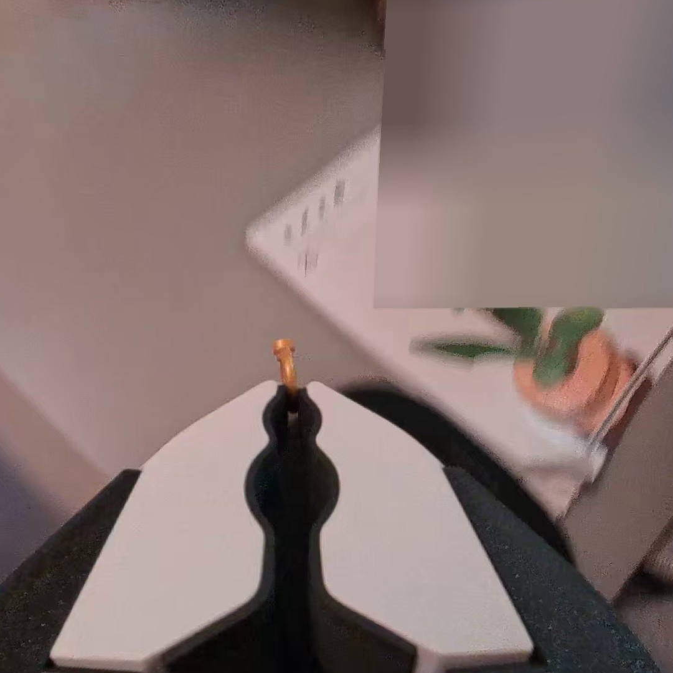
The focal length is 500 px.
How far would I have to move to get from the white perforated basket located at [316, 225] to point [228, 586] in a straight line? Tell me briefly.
It comes to 20.1 centimeters.
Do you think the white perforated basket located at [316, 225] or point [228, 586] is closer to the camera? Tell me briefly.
Going with point [228, 586].
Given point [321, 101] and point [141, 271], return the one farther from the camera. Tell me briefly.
I think point [321, 101].
